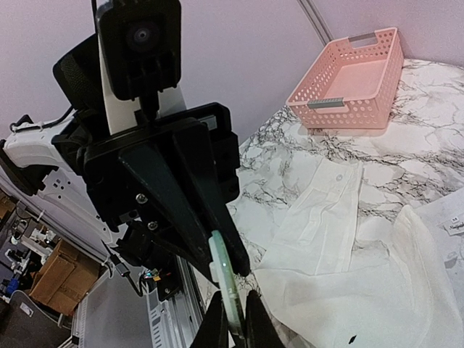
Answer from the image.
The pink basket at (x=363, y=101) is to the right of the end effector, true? Yes.
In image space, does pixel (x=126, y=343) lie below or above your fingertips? Below.
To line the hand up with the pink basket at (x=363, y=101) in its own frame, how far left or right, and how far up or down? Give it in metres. Right 0.221 metres / up 0.043 metres.
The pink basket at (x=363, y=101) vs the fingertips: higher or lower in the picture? Higher.
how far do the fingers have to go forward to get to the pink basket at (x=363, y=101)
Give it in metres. 0.320 metres.
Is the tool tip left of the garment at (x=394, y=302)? Yes.
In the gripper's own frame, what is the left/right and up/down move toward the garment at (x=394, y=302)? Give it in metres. Right 0.162 metres / down 0.112 metres.
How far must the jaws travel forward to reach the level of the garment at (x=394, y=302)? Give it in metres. 0.054 metres.
